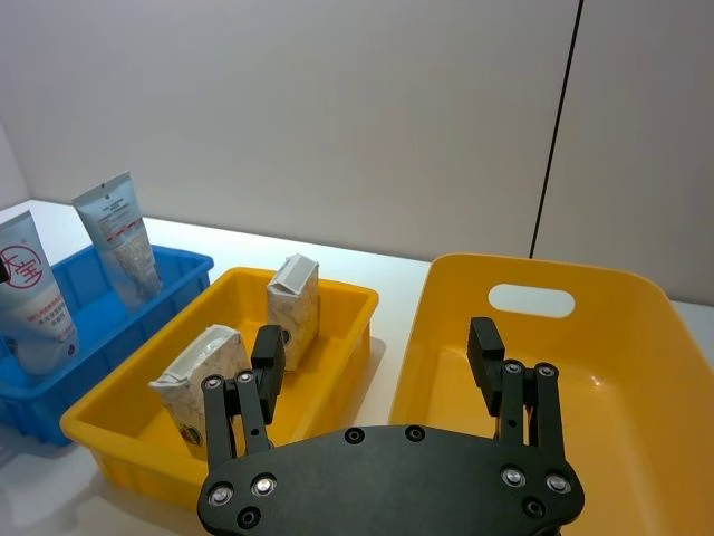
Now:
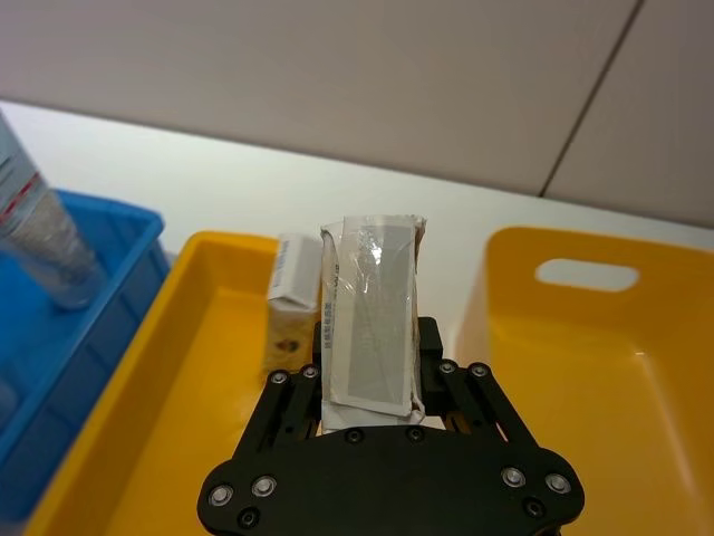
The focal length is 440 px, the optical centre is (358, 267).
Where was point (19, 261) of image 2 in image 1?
[114, 273]
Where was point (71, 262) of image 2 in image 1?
[146, 282]
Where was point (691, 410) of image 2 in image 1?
[640, 420]
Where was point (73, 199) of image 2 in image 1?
[157, 248]
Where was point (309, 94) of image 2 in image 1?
[333, 197]
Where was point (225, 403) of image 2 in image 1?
hidden
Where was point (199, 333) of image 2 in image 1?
hidden
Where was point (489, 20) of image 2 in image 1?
[450, 136]
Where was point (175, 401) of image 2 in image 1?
hidden
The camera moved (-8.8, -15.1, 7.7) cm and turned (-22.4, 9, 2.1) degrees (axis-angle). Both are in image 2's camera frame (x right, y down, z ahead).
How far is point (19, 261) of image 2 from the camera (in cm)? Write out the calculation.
Same point in image 1: (114, 273)
Lens distortion: small
With the camera's turn undone = (114, 273) rotated by (22.4, -9, -2.1) degrees = (-14, 95)
Parallax in y = 95 − 261 = -166 px
Pixels from centre = 95 − 267 = -172 px
Depth = (focal length × move down − pixels from centre × move ahead) / parallax = (440 × (-15.1) − (-172) × 7.7) / (-166) = (-6644 − (-1324.4)) / (-166) = -5319.6 / (-166) = 32.0 cm
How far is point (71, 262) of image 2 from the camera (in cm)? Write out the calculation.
Same point in image 1: (146, 282)
Lens distortion: small
With the camera's turn undone = (146, 282) rotated by (22.4, -9, -2.1) degrees = (31, 106)
Parallax in y = 106 − 262 = -156 px
Pixels from centre = 106 − 267 = -161 px
Depth = (focal length × move down − pixels from centre × move ahead) / parallax = (440 × (-15.1) − (-161) × 7.7) / (-156) = (-6644 − (-1239.7)) / (-156) = -5404.3 / (-156) = 34.6 cm
